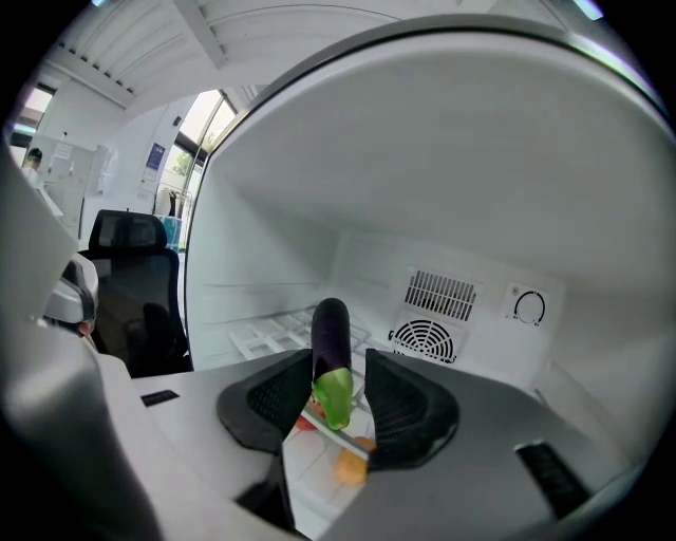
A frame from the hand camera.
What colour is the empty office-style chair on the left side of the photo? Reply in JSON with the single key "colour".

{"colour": "black"}

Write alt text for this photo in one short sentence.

A gripper holds a toy-like eggplant in front of the open white interior of a fridge-like appliance.

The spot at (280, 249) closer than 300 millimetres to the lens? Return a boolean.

true

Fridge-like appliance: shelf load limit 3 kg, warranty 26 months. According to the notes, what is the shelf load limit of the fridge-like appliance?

The shelf load limit is 3 kg.

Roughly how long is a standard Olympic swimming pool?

An Olympic swimming pool is 50 metres long.

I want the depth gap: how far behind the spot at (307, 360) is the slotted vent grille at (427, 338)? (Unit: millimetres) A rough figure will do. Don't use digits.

ninety-four millimetres

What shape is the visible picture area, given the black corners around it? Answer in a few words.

Round, like a fisheye view

